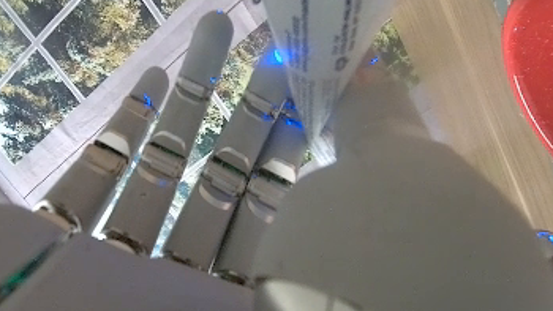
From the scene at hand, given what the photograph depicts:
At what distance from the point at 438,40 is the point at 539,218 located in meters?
0.244

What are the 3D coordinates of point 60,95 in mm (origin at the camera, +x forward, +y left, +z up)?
(581, 390, 102)

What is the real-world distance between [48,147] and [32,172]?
6.4 cm

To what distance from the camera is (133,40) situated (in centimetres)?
56.9

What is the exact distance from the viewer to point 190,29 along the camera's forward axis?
1.885 feet

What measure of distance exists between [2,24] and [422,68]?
0.689m

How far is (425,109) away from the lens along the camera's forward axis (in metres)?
0.697

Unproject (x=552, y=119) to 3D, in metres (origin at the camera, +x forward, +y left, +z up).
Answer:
(0.288, -0.181, 0.021)

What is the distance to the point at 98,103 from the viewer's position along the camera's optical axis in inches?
23.35

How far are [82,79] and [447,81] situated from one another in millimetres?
567

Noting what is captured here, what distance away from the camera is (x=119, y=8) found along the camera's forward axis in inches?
21.73

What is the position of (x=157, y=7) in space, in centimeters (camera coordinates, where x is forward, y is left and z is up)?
(55.8, 19.6, 22.3)

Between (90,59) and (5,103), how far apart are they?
7.47 inches

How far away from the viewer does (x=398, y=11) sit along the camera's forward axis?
0.569m

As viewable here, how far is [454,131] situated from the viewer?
62.8 centimetres

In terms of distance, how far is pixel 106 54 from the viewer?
22.47 inches

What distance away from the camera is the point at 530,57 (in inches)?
10.71
